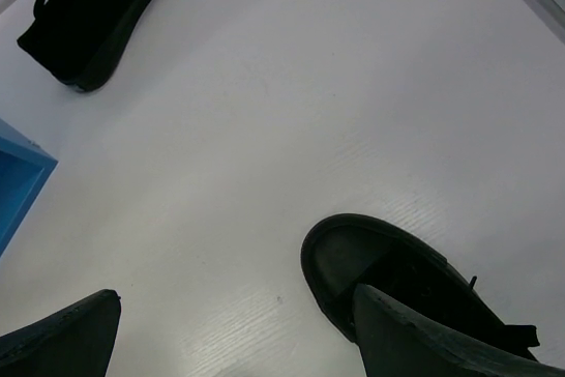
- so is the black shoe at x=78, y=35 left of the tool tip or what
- Yes
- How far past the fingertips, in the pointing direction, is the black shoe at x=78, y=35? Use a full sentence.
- To be level with the black shoe at x=78, y=35, the gripper must still advance 31.6 centimeters.
